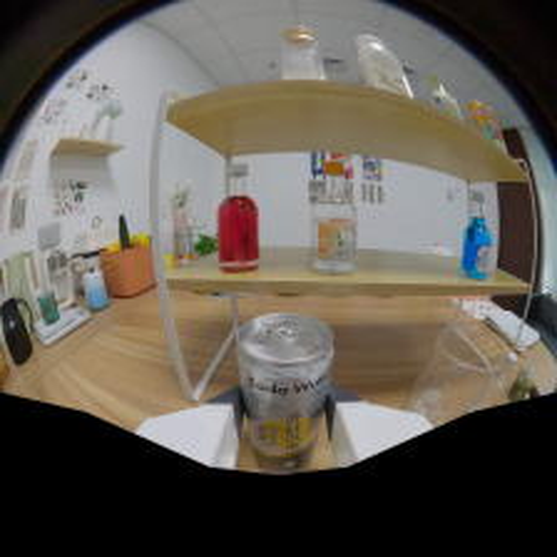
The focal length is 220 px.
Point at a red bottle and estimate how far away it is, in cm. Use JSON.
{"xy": [239, 215], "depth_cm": 17.8}
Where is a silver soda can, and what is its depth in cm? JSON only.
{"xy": [284, 361], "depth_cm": 8.6}
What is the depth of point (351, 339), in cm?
36.6
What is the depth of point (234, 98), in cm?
13.2
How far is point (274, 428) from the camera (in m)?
0.10
